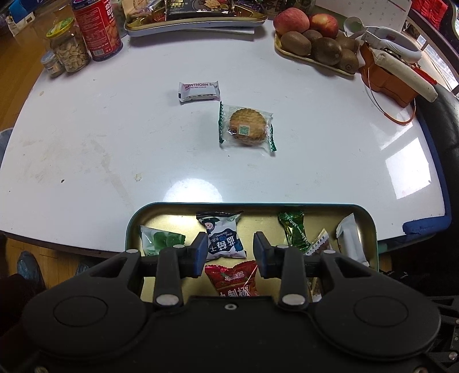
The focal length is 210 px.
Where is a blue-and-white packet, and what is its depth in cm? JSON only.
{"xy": [224, 234], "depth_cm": 22.5}
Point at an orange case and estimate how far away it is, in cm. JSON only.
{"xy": [390, 77], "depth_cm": 32.4}
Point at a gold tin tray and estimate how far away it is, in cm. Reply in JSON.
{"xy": [370, 226], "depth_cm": 23.9}
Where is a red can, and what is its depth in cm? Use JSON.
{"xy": [98, 31], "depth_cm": 26.4}
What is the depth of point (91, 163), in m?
0.266
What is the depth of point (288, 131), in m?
0.309
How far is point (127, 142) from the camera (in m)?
0.281
